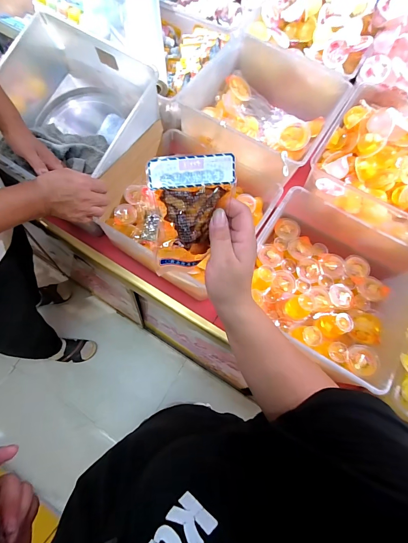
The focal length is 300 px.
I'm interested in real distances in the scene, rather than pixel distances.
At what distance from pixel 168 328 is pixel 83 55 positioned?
0.84 metres

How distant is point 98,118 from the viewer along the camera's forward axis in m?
0.70

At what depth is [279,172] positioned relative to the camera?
60.5 cm

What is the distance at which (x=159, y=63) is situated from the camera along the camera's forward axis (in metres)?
0.68

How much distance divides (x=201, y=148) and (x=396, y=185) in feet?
1.39

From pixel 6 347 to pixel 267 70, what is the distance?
1.06m

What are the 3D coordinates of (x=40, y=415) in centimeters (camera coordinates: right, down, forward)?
(-65.8, 57.7, 114.1)

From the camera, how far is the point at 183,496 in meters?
0.22

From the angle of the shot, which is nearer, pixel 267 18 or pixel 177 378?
pixel 267 18

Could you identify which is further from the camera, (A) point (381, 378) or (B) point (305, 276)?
(B) point (305, 276)

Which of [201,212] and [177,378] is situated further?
[177,378]

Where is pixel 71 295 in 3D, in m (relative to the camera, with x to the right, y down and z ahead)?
(-0.605, 0.107, 1.299)

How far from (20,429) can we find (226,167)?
134.1cm

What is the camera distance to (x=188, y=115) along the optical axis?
61.6 cm

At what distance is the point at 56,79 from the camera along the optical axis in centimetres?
66.9

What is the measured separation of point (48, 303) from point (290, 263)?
42.31 inches

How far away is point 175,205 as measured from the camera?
0.27 m

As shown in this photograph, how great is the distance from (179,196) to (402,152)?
638 millimetres

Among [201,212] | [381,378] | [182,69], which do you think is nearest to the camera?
[201,212]

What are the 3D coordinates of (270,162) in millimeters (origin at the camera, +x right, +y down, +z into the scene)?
(130, -219, 604)

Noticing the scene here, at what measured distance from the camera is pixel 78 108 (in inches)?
27.17

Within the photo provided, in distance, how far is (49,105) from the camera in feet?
2.21

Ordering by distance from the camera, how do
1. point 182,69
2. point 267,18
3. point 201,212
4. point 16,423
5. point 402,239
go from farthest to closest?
point 16,423 → point 267,18 → point 182,69 → point 402,239 → point 201,212
